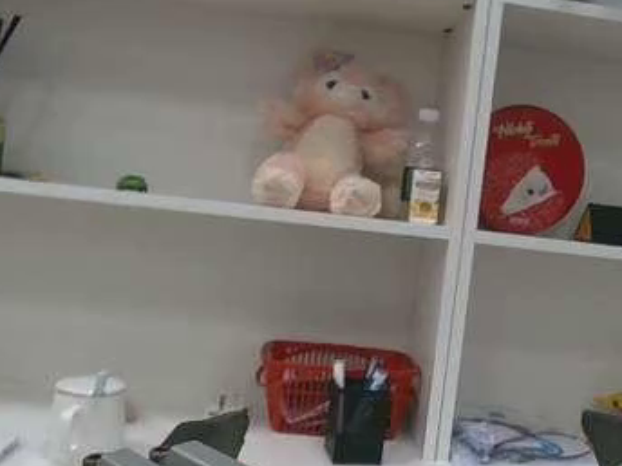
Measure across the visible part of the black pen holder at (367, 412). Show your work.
Actual span ~ 8.7 cm
Edge pixels: (328, 412), (389, 412)
Apparent span = 389 - 328 = 61 px
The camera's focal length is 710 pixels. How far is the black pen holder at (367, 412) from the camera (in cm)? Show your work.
Distance = focal length * actual span / apparent span = 710 * 8.7 / 61 = 101.3 cm
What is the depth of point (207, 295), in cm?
123.2
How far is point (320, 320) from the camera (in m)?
1.256
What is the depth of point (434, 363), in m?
1.044
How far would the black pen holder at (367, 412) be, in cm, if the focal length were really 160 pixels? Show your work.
Distance = focal length * actual span / apparent span = 160 * 8.7 / 61 = 22.8 cm
